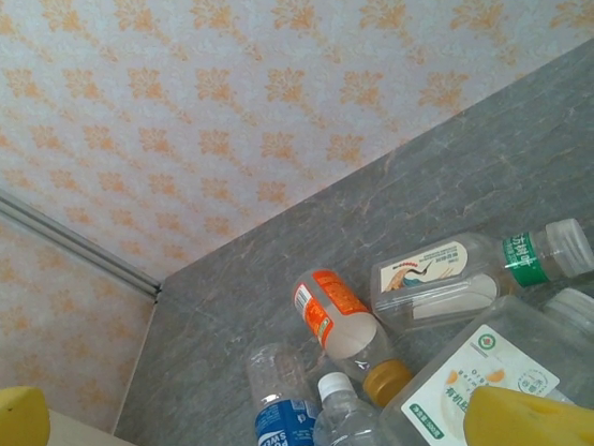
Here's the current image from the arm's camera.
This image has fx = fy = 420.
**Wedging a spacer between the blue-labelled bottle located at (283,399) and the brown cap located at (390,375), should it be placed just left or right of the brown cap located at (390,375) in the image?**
Left

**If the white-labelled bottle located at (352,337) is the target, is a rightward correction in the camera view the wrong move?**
No

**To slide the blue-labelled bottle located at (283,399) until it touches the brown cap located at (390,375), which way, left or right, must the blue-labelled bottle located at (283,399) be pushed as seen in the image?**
Right

